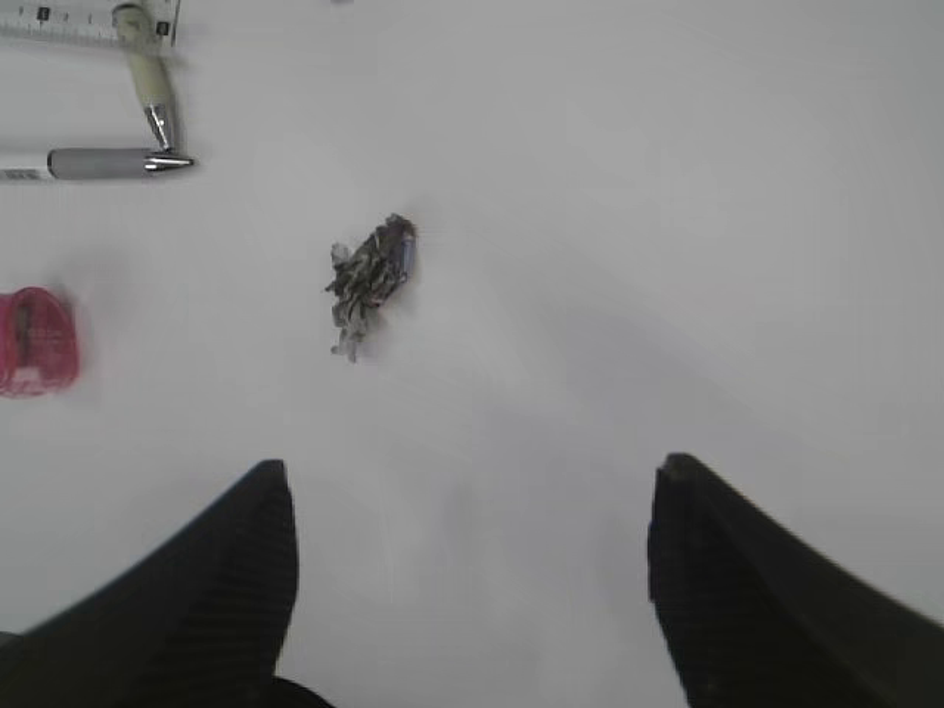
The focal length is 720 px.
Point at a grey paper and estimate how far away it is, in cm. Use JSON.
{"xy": [368, 282], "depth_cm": 26.4}
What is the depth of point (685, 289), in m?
0.263
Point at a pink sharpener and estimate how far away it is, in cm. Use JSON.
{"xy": [37, 341], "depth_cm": 27.4}
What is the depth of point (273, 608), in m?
0.106
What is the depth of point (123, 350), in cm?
29.2
